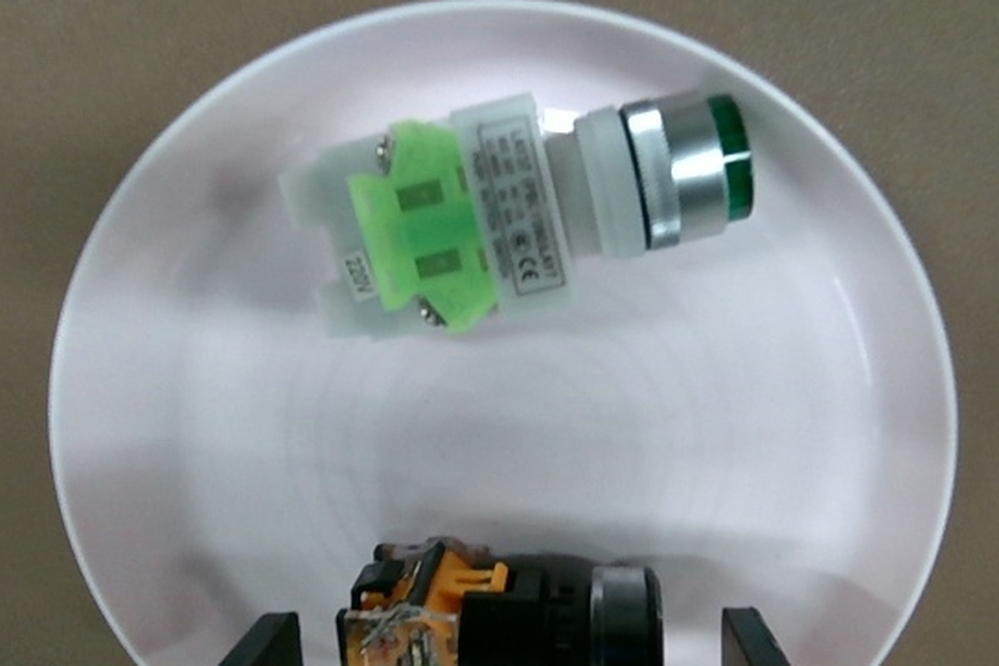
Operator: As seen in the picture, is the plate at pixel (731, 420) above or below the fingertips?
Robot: above
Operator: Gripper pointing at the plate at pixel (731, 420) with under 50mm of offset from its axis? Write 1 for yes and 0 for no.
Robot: 0
